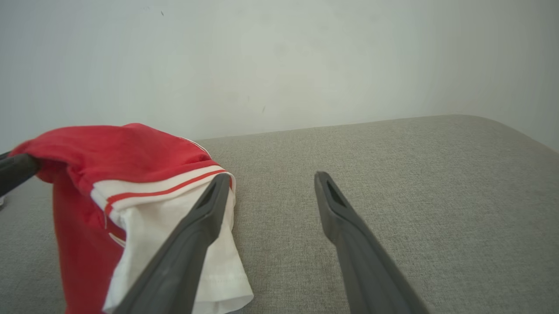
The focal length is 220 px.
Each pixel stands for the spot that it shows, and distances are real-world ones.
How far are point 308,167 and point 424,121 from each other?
24.6 centimetres

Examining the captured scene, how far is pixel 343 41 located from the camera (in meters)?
0.446

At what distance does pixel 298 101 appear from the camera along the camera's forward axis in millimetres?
522

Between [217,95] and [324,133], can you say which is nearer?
[324,133]

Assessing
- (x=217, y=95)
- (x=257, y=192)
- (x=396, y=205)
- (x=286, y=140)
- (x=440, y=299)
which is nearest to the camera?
(x=440, y=299)

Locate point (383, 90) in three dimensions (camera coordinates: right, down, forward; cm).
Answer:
(23.7, -19.2, 49.2)

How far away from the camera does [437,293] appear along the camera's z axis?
5.71 inches

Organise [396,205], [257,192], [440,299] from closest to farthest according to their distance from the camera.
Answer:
[440,299] → [396,205] → [257,192]

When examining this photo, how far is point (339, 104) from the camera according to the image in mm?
519

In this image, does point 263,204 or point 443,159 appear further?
point 443,159

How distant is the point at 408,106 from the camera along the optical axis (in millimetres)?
505

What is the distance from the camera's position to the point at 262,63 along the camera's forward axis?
1.585ft

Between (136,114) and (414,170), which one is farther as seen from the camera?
(136,114)

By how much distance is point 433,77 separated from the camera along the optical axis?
465 mm

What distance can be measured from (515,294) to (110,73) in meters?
0.776

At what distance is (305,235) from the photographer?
0.195 metres

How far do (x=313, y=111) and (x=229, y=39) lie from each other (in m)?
0.250

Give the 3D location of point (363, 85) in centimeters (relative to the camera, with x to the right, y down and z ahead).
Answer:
(19.0, -20.3, 49.0)

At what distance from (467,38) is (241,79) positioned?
0.484 metres

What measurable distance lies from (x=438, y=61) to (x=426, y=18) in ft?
0.303

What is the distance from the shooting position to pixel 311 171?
10.68 inches

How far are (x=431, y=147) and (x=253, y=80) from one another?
1.283 feet

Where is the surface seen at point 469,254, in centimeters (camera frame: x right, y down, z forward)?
(14.8, 6.4, 16.3)
